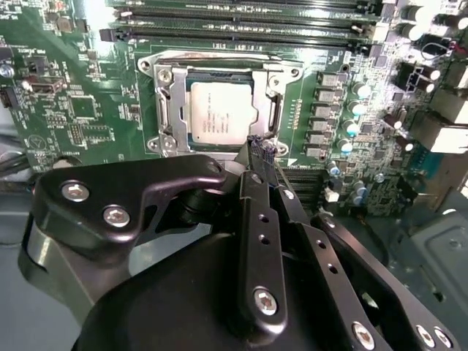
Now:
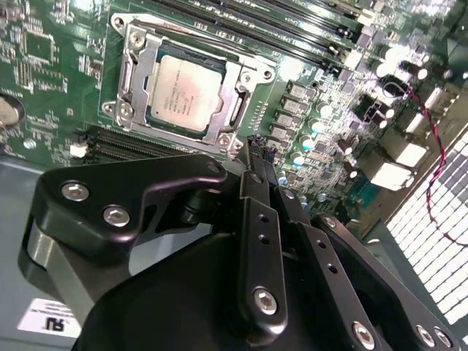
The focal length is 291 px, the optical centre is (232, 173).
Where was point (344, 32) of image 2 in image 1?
[364, 7]
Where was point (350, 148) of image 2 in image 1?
[399, 122]
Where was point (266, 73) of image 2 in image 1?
[293, 71]
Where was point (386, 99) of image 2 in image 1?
[427, 61]
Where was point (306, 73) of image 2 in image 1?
[334, 59]
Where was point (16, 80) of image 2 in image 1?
[72, 142]
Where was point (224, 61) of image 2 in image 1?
[250, 72]
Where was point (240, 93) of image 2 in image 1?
[272, 98]
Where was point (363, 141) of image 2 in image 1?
[411, 110]
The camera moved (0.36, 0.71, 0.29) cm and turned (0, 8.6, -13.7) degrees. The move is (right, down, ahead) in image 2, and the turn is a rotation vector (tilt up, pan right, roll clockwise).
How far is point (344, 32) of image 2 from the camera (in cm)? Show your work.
In image 1: (364, 7)
Lens distortion: small
Corrected for the turn = (364, 7) rotated by (0, -8.6, 13.7) degrees = (347, 46)
Parallax in y = 46 - 32 = 14 px
Pixels from centre = 46 - 173 = -127 px
Depth = (focal length * move down - pixels from centre * move ahead) / parallax = (291 * 0.71 - (-127) * 0.29) / 14 = (206.61 - (-36.83)) / 14 = 243.44 / 14 = 17.4 cm
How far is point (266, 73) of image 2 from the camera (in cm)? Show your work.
In image 1: (293, 71)
Lens distortion: small
Corrected for the turn = (293, 71) rotated by (0, -8.6, 13.7) degrees = (271, 85)
Parallax in y = 85 - 73 = 12 px
Pixels from centre = 85 - 173 = -88 px
Depth = (focal length * move down - pixels from centre * move ahead) / parallax = (291 * 0.71 - (-88) * 0.29) / 12 = (206.61 - (-25.52)) / 12 = 232.13 / 12 = 19.3 cm
